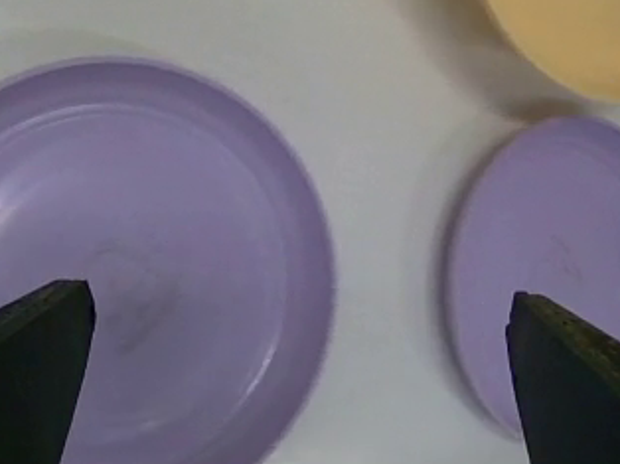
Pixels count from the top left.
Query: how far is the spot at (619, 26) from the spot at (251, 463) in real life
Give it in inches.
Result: Best guess: 11.9 inches.
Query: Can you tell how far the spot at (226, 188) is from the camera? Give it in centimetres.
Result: 37.0 centimetres or so.
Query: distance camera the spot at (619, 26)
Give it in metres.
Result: The depth is 0.423 metres.
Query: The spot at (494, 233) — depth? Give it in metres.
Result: Close to 0.449 metres.
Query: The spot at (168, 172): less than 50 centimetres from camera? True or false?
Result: True.
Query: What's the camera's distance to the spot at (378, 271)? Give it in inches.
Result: The spot at (378, 271) sits about 16.3 inches away.
